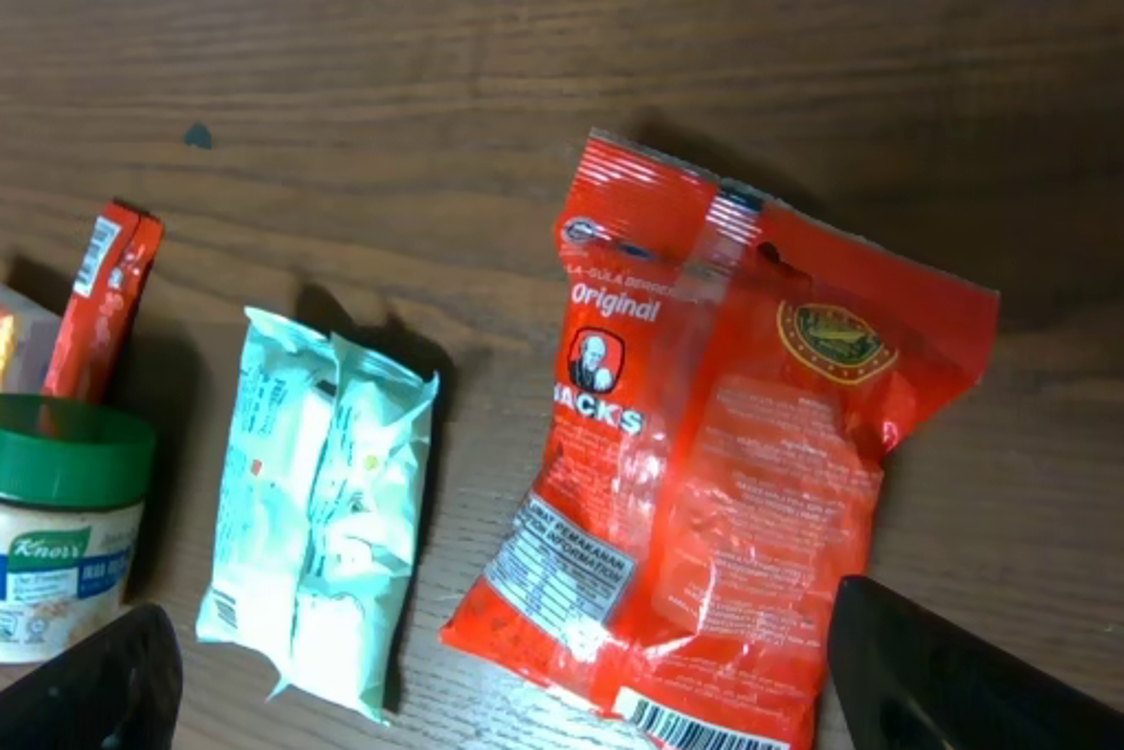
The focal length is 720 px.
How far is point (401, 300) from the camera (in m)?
0.250
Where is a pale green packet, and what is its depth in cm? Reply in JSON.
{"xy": [328, 517], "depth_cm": 23.3}
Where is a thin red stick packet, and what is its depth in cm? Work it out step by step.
Position in the image: (108, 287)
Edges: (70, 293), (132, 315)
Size in pixels = sqrt((132 - 70)^2 + (315 - 293)^2) = 66 px
Physical size ≈ 2.8 cm
Distance = focal length * physical size / size in pixels = 720 * 2.8 / 66 = 30.5 cm
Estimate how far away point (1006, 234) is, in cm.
18.2
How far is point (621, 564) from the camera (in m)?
0.183
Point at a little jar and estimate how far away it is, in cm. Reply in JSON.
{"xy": [31, 539], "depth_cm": 24.0}
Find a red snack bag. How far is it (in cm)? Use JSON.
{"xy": [735, 484], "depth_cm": 16.8}
